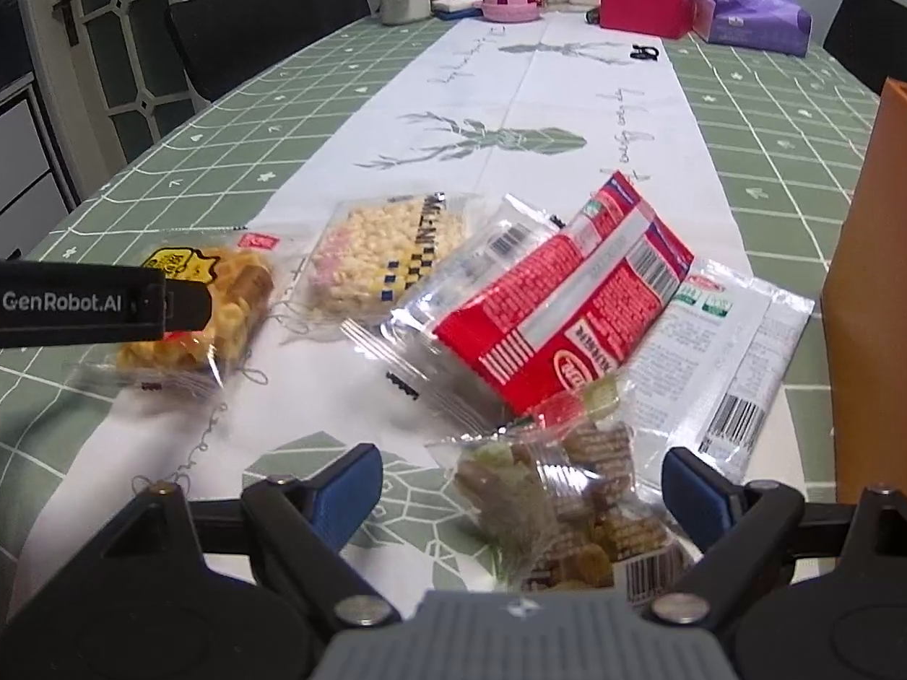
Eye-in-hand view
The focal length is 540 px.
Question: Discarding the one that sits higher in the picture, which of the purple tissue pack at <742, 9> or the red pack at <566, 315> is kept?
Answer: the red pack

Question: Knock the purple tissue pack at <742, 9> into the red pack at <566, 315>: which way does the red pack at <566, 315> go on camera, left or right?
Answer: left

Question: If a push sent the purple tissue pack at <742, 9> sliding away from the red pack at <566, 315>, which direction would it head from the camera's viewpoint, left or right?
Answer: right

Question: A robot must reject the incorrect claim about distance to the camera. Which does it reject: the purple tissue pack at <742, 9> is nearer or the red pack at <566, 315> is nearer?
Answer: the purple tissue pack is nearer

